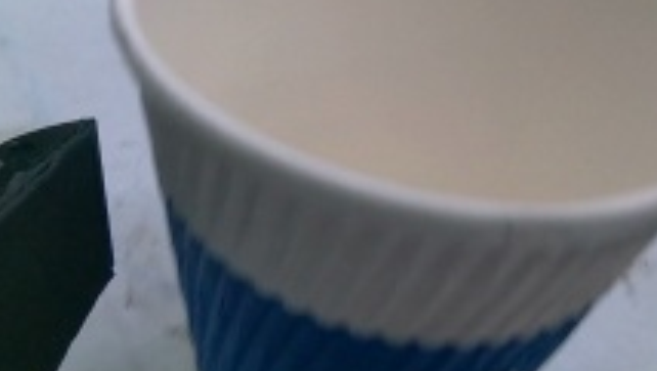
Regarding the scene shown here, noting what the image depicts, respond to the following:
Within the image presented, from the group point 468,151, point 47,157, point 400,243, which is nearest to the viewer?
point 400,243

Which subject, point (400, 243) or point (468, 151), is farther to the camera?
point (468, 151)

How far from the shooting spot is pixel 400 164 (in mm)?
132

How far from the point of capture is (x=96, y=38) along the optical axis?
0.229 m

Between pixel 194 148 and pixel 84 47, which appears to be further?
pixel 84 47

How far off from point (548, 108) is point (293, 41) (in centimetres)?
4.6

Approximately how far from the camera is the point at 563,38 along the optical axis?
110 millimetres

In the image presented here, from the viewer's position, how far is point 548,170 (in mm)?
113

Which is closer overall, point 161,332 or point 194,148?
point 194,148

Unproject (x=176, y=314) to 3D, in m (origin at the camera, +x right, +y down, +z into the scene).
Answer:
(-0.034, 0.029, 0.153)

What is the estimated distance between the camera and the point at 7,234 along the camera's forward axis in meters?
0.073

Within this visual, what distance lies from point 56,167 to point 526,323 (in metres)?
0.060

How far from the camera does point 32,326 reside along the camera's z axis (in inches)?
3.12

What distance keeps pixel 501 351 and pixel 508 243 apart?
21mm

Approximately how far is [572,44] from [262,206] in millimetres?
68

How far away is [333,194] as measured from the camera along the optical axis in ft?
0.200

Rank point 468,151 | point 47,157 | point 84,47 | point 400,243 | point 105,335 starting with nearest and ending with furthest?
point 400,243
point 47,157
point 468,151
point 105,335
point 84,47

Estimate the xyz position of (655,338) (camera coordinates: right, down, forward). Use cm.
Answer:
(8.0, 3.7, 16.3)

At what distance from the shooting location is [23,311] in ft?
0.252

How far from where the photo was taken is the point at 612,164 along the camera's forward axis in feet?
0.326

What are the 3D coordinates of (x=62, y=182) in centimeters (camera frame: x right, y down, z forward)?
(-3.4, 0.0, 8.5)

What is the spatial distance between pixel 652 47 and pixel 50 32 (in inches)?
7.84
